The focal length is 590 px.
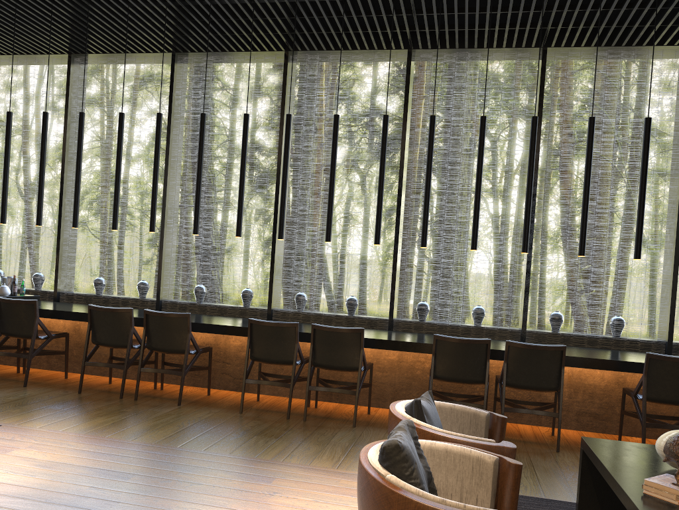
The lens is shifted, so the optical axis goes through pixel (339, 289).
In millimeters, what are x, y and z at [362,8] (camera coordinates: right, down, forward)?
(228, -2807, 5862)

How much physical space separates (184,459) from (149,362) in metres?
2.24

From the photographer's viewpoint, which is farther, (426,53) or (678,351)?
(426,53)

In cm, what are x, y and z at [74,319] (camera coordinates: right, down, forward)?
(-272, 30, 602)

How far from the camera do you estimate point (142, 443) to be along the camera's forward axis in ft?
13.3

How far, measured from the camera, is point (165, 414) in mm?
4897

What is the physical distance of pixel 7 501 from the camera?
115 inches

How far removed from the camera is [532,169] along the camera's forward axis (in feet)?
17.8

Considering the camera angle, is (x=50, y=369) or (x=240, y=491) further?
(x=50, y=369)

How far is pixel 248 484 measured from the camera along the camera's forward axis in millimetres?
3397

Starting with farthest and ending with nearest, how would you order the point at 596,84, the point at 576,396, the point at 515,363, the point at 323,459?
the point at 596,84 → the point at 576,396 → the point at 515,363 → the point at 323,459

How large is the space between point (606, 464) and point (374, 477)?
116 cm

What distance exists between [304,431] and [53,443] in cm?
179

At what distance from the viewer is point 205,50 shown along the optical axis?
24.0ft

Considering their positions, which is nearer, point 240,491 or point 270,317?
point 240,491

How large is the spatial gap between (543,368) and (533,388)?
7.3 inches

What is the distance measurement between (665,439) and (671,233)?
4713 mm

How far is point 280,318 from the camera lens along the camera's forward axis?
7225 mm

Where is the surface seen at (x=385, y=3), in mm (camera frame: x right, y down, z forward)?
(489, -3034, 6232)

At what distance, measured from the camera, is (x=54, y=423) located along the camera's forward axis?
4.39 meters

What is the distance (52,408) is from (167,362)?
1182mm

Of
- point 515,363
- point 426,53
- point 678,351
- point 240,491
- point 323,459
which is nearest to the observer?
point 240,491

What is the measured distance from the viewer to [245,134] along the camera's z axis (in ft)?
19.7
